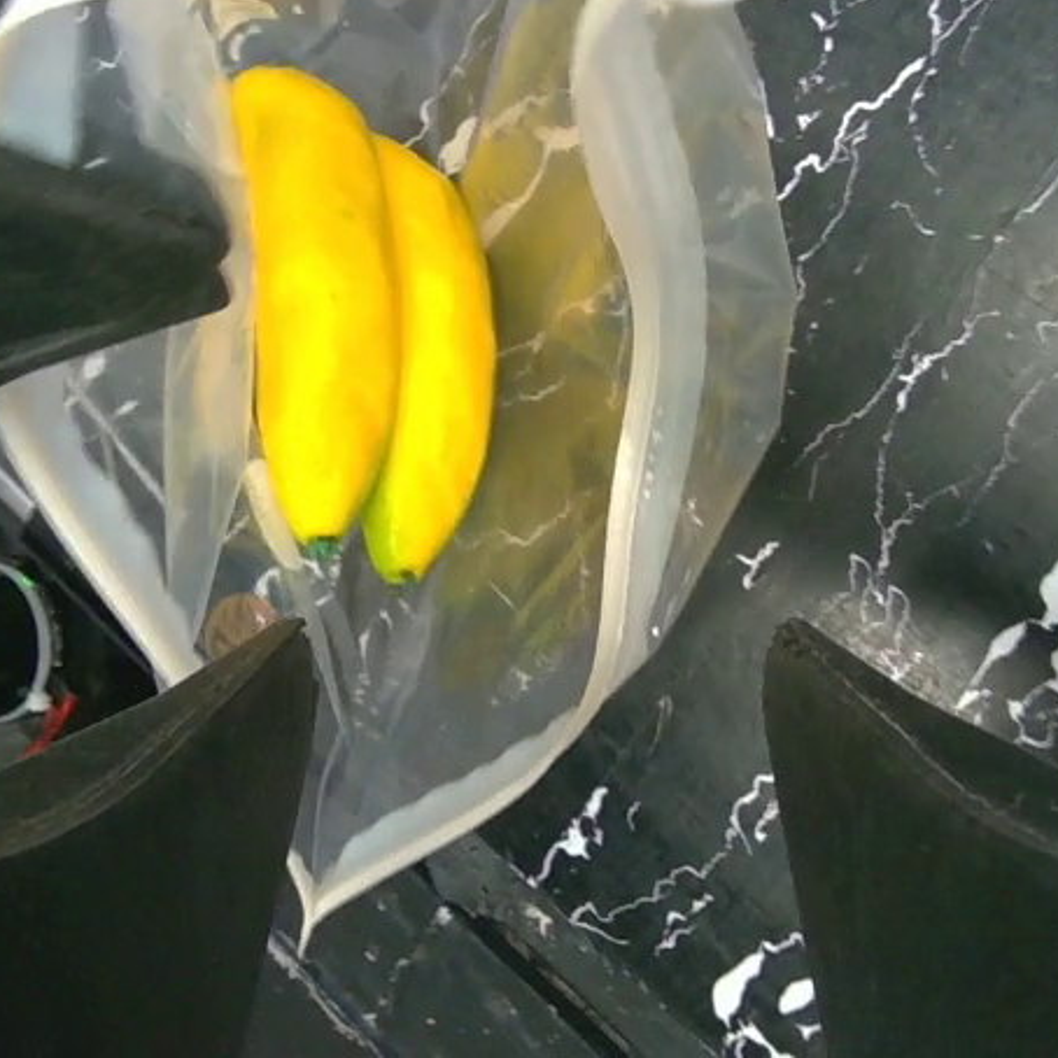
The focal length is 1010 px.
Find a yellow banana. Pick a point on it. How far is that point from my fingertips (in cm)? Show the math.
Where the fingertips would meet: at (536, 639), depth ≈ 14.9 cm
Yellow banana: at (325, 266), depth ≈ 23.6 cm
Ahead = object depth - fingertip depth = 23.6 - 14.9 = 8.7 cm
Right of the fingertips ≈ -5.0 cm
Down from the fingertips ≈ -7.6 cm
Distance = sqrt(ahead^2 + right^2 + down^2) = sqrt(8.7^2 + (-5.0)^2 + (-7.6)^2) = 12.6 cm
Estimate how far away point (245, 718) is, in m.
0.114
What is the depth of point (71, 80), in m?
0.109
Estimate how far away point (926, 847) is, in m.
0.085
